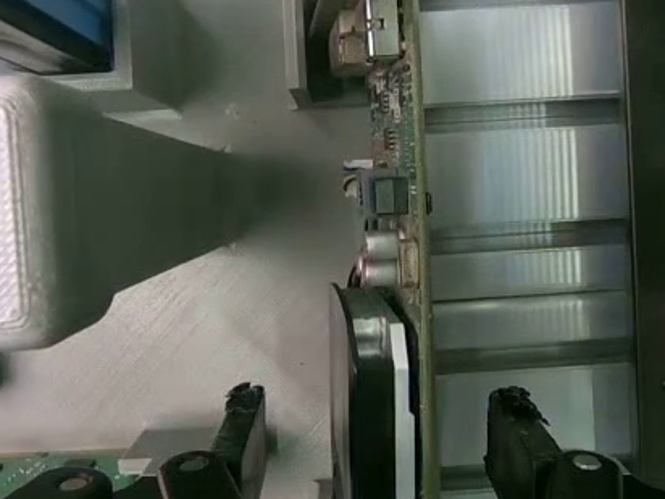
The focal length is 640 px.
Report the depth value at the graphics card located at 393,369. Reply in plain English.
About 12.9 centimetres from the camera.
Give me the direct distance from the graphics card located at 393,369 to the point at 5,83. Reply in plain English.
Estimated: 8.9 centimetres.
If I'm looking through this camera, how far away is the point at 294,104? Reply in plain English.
Roughly 19.9 centimetres.
